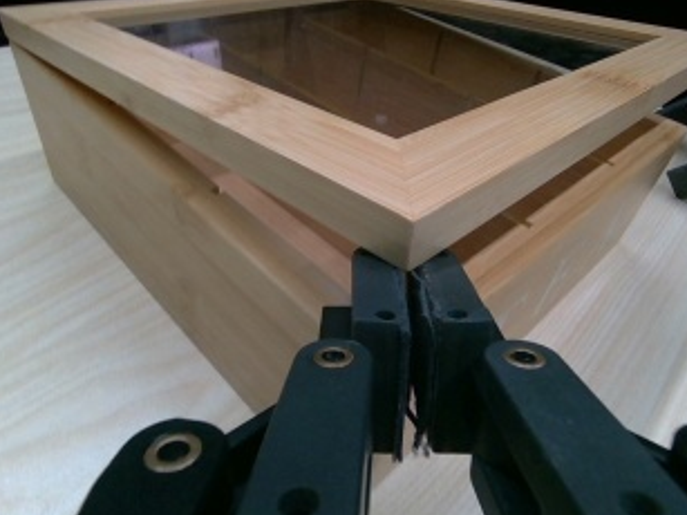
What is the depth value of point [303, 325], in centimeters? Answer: Close to 10.5 cm.
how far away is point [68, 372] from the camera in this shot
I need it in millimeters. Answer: About 182 mm.
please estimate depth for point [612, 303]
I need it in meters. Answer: I'd estimate 0.243 m.
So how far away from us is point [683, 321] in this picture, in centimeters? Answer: Around 23.8 cm.
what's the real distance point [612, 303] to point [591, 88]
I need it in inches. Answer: I'd say 4.8 in.
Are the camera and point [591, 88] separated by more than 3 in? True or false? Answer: true
